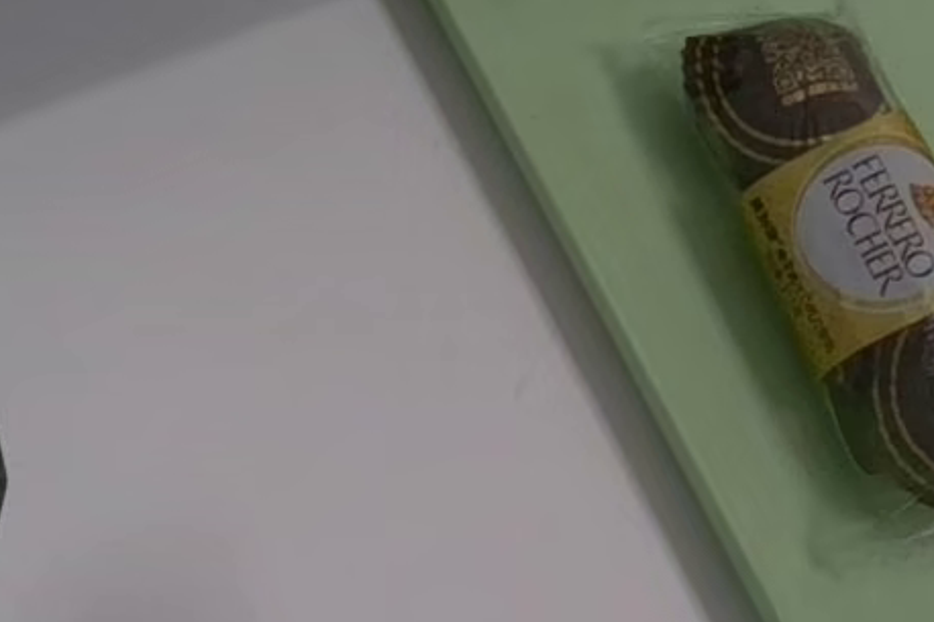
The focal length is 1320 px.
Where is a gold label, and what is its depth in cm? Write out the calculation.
Location: (869, 247)
Edge pixels: (823, 144), (908, 325)
Span in the image = √((908 − 823)² + (325 − 144)²) = 200 px
True span ≈ 4.2 cm
Distance = focal length × true span / span in the image = 1320 × 4.2 / 200 = 27.7 cm
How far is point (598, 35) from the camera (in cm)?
30.9
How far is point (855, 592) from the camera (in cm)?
27.6
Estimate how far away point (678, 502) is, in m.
0.28
